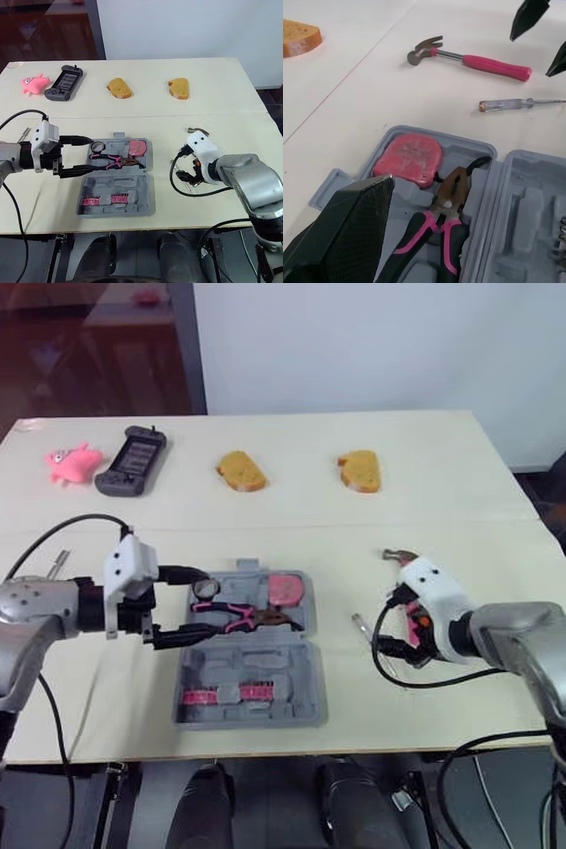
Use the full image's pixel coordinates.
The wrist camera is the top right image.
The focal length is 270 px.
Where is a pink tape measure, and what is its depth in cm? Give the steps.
Location: (409, 158)
Edges: (383, 151), (439, 165)
Apparent size = sqrt((439 - 383)^2 + (165 - 151)^2) = 58 px
True size: about 5.9 cm
Depth = focal length * true size / apparent size = 270 * 5.9 / 58 = 27.5 cm
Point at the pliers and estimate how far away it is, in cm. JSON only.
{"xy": [448, 212], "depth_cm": 23.2}
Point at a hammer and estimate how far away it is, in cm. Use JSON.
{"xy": [475, 64], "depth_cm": 39.5}
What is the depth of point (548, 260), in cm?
21.5
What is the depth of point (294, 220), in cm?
24.1
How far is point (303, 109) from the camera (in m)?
0.34
